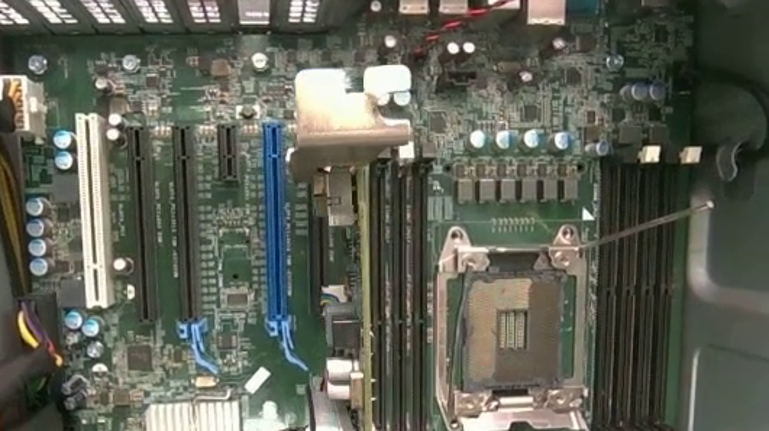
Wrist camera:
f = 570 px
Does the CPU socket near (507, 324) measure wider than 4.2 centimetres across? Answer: yes
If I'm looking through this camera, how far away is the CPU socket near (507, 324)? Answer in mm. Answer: Around 280 millimetres.
